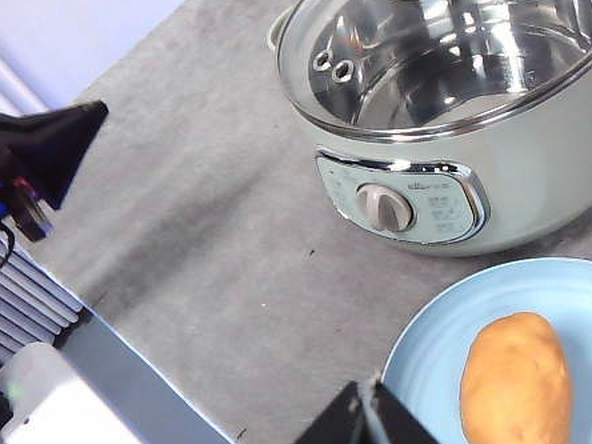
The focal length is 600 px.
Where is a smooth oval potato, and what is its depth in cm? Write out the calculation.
Pixel: (516, 382)
Edge pixels: (460, 396), (571, 396)
Span in pixels = 571 - 460 = 111 px
Actual span ≈ 5.9 cm
Depth = focal length * actual span / span in pixels = 600 * 5.9 / 111 = 31.9 cm
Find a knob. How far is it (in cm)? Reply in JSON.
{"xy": [386, 208], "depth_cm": 38.3}
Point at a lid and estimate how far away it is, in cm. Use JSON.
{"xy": [376, 66], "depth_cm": 47.0}
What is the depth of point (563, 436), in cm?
32.3
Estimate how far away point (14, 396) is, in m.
0.52
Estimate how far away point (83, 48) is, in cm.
136.9
